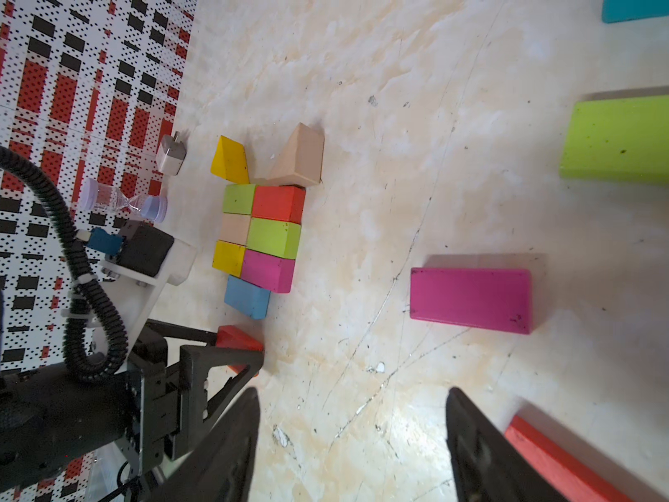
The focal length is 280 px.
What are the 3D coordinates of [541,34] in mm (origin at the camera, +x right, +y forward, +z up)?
(113, 146, 111)

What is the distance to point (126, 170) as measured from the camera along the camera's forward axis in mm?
540

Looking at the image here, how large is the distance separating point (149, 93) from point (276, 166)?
0.474 m

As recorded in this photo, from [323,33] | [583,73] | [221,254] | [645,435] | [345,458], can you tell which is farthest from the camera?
[221,254]

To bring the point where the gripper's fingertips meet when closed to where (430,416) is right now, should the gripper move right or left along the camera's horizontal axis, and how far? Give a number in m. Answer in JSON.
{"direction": "right", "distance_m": 0.052}

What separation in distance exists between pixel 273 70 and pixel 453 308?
0.305 metres

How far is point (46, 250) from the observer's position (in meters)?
0.481

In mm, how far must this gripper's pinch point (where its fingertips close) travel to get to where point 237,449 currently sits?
36

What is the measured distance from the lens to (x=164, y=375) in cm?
18.8

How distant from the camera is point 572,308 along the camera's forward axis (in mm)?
126

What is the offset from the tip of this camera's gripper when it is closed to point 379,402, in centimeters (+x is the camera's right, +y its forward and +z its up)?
(2.5, 9.1, -4.4)

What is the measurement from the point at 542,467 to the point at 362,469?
4.47 inches

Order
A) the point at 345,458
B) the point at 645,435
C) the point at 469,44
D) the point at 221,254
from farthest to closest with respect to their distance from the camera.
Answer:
1. the point at 221,254
2. the point at 345,458
3. the point at 469,44
4. the point at 645,435

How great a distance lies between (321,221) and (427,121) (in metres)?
0.109

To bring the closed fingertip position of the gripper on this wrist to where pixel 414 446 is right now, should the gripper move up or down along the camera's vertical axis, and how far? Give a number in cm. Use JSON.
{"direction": "down", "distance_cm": 6.1}

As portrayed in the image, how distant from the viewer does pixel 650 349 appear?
0.109 meters

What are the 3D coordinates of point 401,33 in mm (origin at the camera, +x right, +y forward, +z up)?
(51, 208, 153)

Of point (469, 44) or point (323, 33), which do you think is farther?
point (323, 33)

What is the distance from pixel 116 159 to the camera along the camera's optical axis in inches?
20.71

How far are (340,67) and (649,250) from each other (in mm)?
239

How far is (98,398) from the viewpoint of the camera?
183 mm

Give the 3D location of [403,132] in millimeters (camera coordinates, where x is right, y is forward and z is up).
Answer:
(50, 198, 79)

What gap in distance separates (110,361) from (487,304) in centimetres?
22.4

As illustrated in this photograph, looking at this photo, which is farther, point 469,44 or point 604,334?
point 469,44

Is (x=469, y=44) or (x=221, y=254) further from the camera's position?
(x=221, y=254)

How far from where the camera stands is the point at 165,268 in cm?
21.1

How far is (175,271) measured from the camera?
0.218 meters
